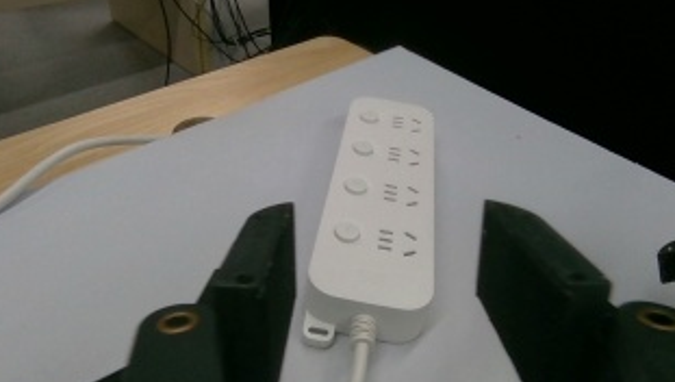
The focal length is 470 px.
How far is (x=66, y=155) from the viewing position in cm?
32.1

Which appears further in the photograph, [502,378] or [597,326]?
[502,378]

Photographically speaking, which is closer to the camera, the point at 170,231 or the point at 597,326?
the point at 597,326

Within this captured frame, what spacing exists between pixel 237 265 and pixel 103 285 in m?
0.22

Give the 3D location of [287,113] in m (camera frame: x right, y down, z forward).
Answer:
(-0.043, -0.066, 0.409)

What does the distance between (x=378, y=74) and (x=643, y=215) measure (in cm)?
26.5

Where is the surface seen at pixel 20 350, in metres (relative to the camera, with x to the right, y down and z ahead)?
(-0.156, 0.078, 0.227)

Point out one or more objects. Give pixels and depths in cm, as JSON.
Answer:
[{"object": "power strip", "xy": [374, 213], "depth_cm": 28.1}]

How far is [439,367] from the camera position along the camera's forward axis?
244 mm

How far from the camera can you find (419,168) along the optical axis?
32.1 cm

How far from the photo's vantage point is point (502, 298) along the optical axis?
9.1 centimetres

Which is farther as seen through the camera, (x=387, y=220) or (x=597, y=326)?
(x=387, y=220)

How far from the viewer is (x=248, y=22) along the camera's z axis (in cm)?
173.8

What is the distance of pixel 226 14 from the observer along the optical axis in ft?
5.28

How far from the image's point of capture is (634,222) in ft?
1.14

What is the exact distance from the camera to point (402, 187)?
0.994 ft

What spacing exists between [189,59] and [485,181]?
4.641ft

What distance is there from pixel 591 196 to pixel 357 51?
31.0 centimetres
